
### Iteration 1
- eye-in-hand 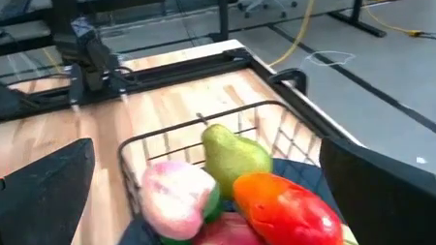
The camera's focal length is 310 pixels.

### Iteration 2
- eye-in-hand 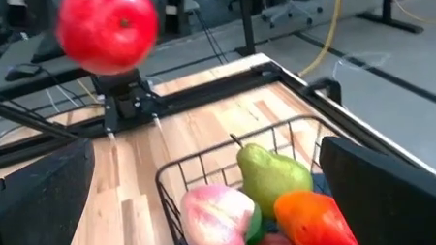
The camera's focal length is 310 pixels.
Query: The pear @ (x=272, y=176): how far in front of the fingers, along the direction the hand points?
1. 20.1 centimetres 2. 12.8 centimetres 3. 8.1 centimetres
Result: 1.
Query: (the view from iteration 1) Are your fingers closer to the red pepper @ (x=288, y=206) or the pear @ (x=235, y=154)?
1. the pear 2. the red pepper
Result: 2.
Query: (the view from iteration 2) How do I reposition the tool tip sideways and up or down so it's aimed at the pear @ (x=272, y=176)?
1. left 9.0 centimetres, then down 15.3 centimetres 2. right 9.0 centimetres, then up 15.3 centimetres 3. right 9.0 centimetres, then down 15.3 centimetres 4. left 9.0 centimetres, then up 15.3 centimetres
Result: 3.
